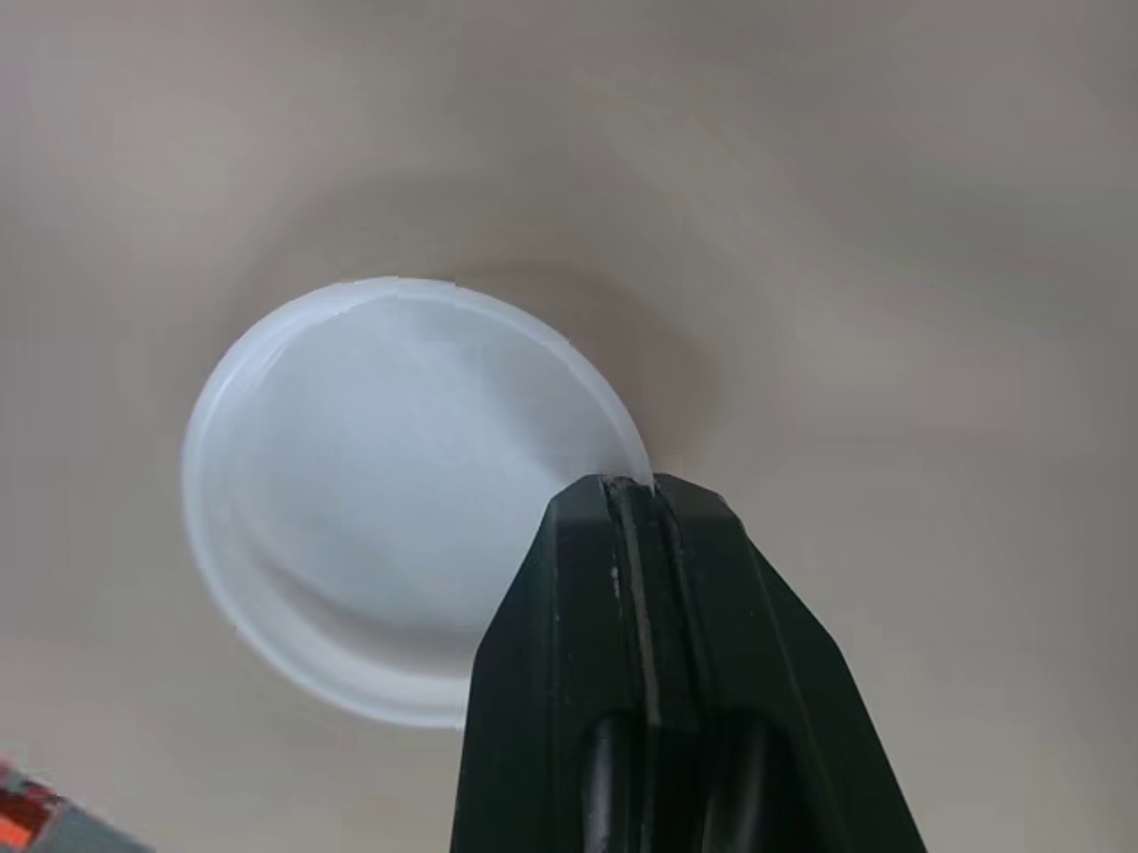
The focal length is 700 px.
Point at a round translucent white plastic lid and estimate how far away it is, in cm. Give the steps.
Position in the image: (384, 436)
Opposite edges: (258, 649), (519, 312)
Size in pixels = √((519 - 258)² + (649 - 312)²) = 426 px
True size ≈ 6.7 cm
Distance from the camera = focal length × true size / size in pixels = 700 × 6.7 / 426 = 11.0 cm
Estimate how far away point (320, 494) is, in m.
0.107
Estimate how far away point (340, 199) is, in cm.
10.3
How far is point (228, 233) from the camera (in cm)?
10.5
